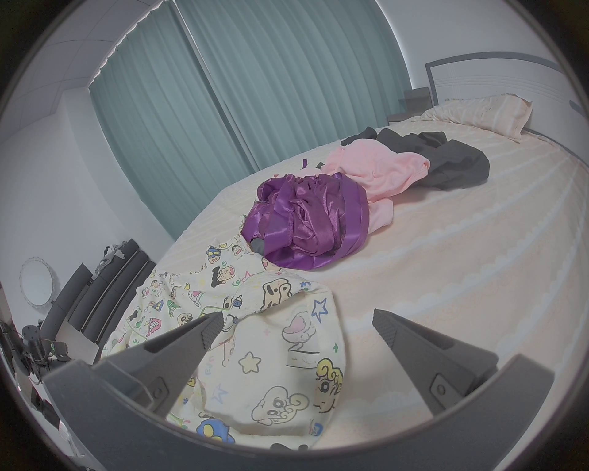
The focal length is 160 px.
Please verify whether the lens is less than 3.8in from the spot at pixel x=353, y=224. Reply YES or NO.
NO

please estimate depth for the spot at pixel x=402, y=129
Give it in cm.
Relative to the camera, the spot at pixel x=402, y=129 sits at a depth of 63.3cm.

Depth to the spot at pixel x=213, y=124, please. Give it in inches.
In this image, the depth of the spot at pixel x=213, y=124 is roughly 46.2in.

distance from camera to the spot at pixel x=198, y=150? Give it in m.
From where the picture was taken, the spot at pixel x=198, y=150 is about 1.311m away.

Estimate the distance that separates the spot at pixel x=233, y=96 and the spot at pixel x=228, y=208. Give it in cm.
The distance of the spot at pixel x=233, y=96 from the spot at pixel x=228, y=208 is about 116.3cm.

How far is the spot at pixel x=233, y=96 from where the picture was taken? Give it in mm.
Measured from the camera, the spot at pixel x=233, y=96 is 1025mm away.

